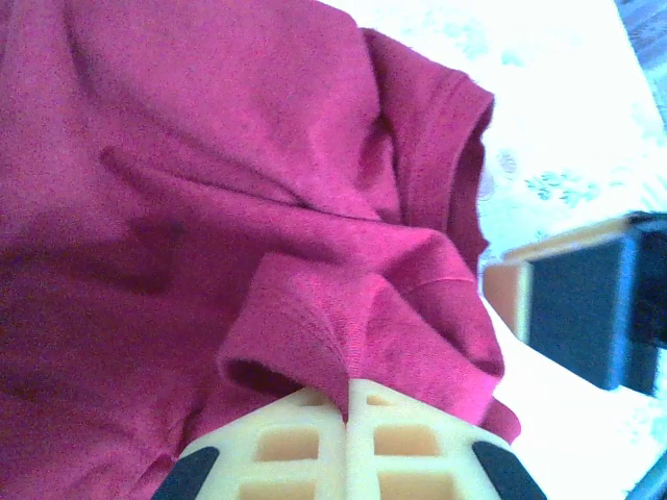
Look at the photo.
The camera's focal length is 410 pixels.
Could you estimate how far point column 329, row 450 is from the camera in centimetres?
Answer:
6.3
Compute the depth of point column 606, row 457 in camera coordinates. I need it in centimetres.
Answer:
29.2
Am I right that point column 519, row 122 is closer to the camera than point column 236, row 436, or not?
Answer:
Nope
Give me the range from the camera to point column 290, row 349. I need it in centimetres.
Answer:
8.8
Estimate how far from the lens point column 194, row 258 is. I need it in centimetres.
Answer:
16.9
